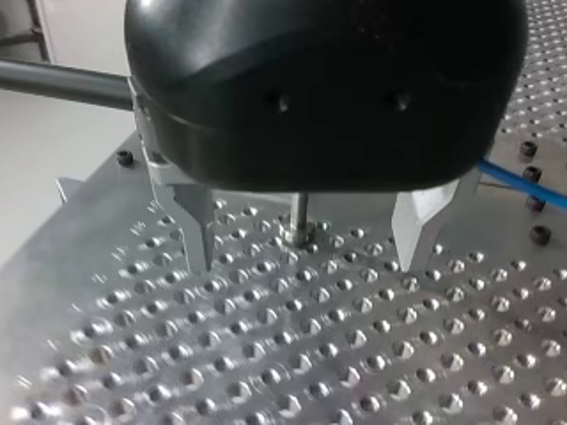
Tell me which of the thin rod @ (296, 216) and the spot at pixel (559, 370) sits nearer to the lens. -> The spot at pixel (559, 370)
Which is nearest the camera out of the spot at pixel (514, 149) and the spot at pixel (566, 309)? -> The spot at pixel (566, 309)
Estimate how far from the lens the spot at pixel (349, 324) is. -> About 0.239 metres
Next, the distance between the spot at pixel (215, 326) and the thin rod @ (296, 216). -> About 0.072 metres
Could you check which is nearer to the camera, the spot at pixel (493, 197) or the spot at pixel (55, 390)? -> The spot at pixel (55, 390)
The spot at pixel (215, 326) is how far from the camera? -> About 0.236 metres
